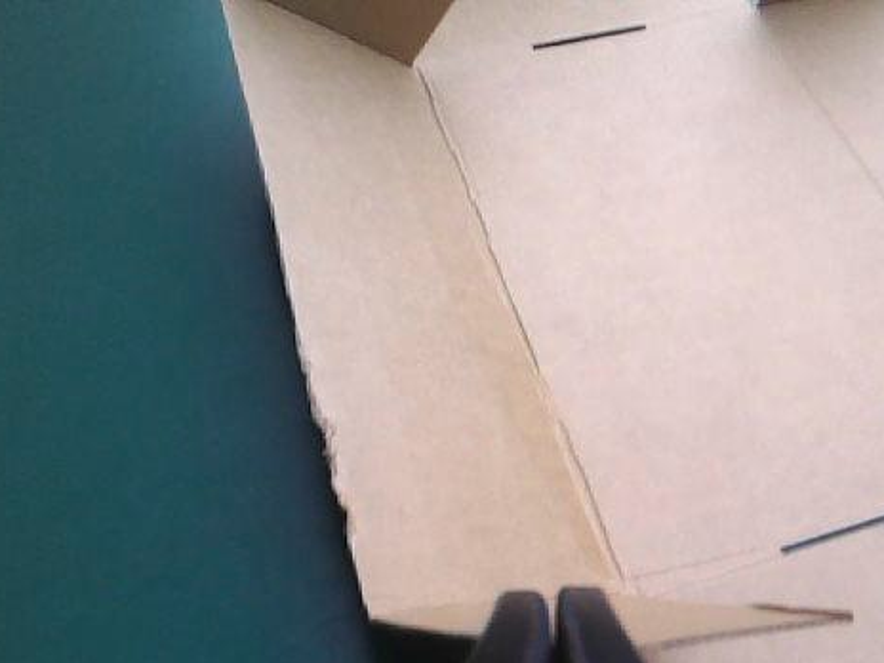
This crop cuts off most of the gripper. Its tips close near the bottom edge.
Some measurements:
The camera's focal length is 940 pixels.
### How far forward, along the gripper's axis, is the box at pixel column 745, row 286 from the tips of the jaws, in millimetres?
269

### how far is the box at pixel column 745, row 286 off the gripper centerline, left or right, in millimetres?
right 80

